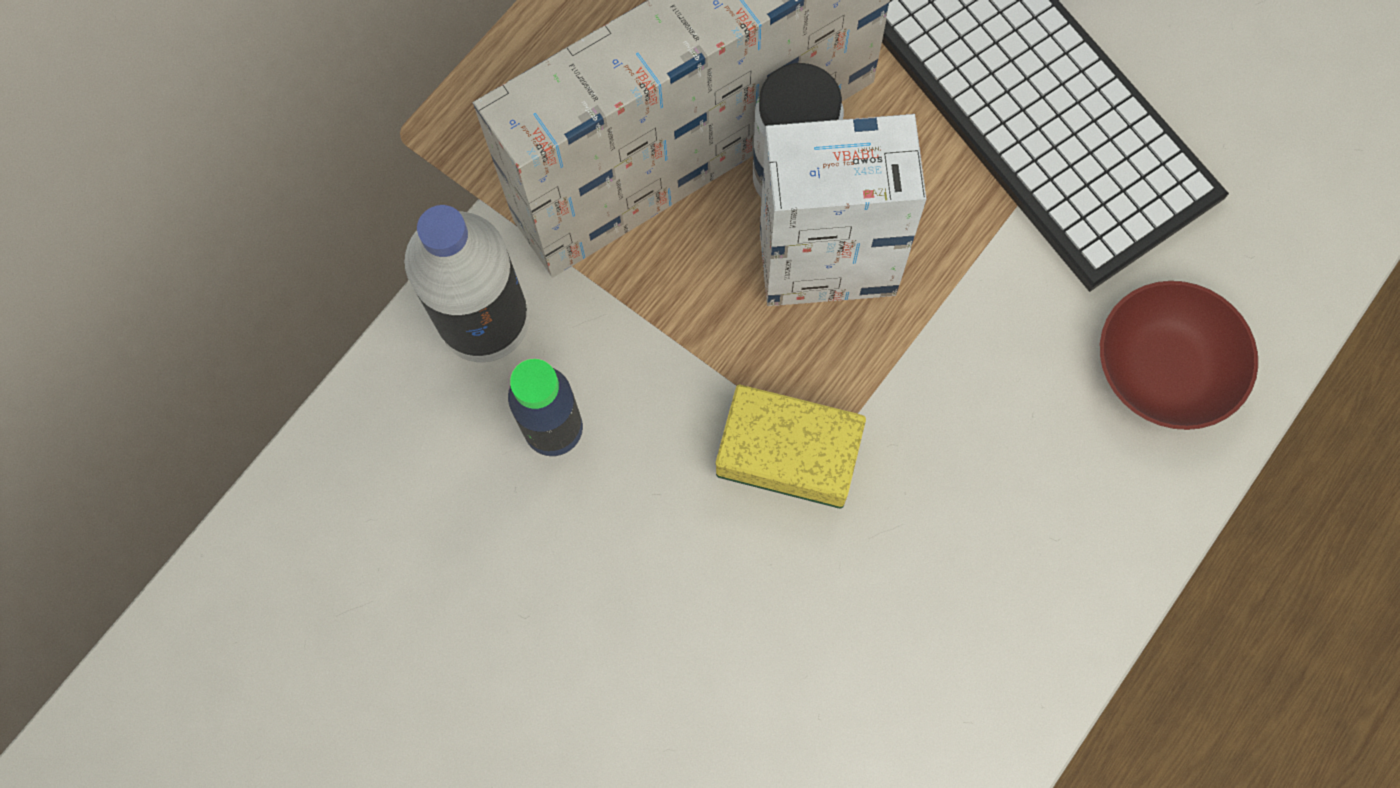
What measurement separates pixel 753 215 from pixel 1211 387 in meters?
0.35

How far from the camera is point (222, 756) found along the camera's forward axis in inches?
38.58

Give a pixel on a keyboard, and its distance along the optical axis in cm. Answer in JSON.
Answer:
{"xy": [1054, 126], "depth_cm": 108.8}

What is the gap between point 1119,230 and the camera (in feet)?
3.48

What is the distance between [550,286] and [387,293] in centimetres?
90.6

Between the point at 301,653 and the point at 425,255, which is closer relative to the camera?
the point at 425,255

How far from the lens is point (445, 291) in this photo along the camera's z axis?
3.083ft

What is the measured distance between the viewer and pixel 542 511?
1.03 meters

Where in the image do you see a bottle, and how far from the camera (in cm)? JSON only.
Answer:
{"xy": [544, 408], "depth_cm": 94.9}

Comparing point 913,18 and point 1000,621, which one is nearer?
point 1000,621

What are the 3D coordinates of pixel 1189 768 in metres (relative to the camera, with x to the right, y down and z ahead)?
(0.615, 0.471, 1.819)

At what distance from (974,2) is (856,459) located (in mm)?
386

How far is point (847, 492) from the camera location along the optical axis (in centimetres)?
98.9

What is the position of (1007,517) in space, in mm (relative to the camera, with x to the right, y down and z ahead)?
(216, 87, 1019)

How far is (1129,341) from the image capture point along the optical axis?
41.31 inches

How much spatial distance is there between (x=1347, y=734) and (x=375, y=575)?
1.36 m

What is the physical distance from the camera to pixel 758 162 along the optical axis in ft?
3.42

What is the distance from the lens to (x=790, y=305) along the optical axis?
1067 millimetres

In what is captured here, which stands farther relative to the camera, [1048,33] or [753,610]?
[1048,33]
